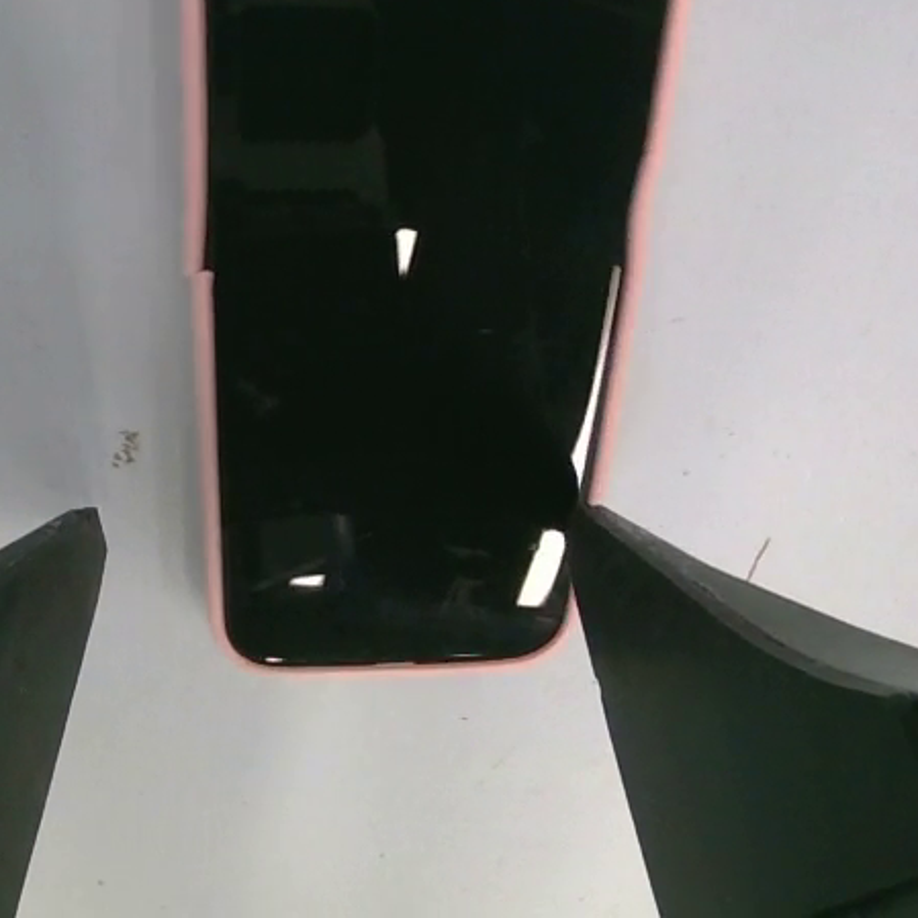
(1) For reaching the pink-cased phone seen at (x=606, y=405), does the pink phone seen at (x=414, y=150) go up or down in the picture?
Solution: down
(2) Along the image's horizontal axis, which side of the pink phone seen at (x=414, y=150) do the jaws fall on?
Solution: left
(3) The pink-cased phone seen at (x=606, y=405) moves left: farther from gripper?
Solution: no
